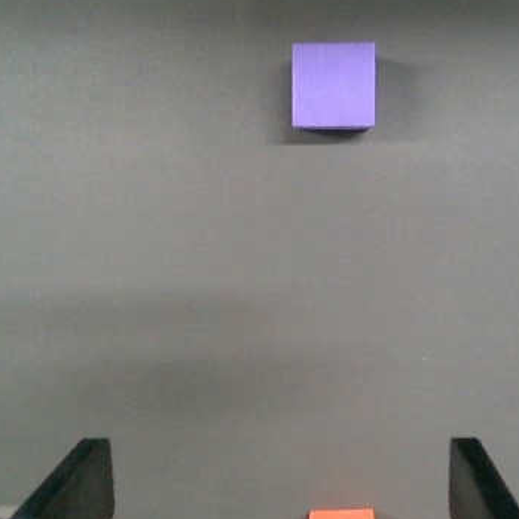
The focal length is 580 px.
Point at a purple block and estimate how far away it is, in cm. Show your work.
Pixel: (335, 73)
Edges: (333, 43), (333, 128)
Size in pixels = 128 - 43 = 85 px
Physical size: about 6.2 cm
Depth = focal length * physical size / size in pixels = 580 * 6.2 / 85 = 42.3 cm
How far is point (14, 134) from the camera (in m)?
0.500
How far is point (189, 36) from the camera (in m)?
0.481
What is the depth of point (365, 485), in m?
0.540
